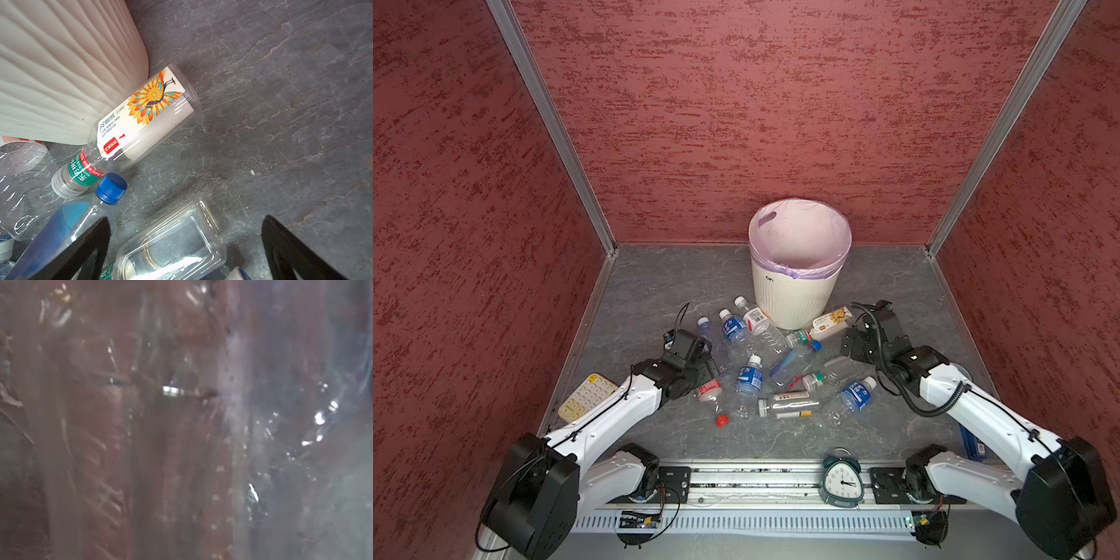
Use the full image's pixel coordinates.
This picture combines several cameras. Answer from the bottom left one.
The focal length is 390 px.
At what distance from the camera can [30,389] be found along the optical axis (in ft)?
0.410

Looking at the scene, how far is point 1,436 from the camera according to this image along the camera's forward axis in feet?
0.393

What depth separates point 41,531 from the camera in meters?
0.122

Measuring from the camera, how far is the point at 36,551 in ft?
0.394

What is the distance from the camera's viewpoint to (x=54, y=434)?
0.126 meters

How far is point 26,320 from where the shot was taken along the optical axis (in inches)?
4.99

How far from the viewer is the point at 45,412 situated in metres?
0.126

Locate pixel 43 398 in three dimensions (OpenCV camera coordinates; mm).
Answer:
(-47, -6, 126)

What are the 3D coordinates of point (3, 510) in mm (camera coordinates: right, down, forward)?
(-60, 27, 117)

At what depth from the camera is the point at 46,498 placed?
123 millimetres

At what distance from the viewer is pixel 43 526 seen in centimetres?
12.2
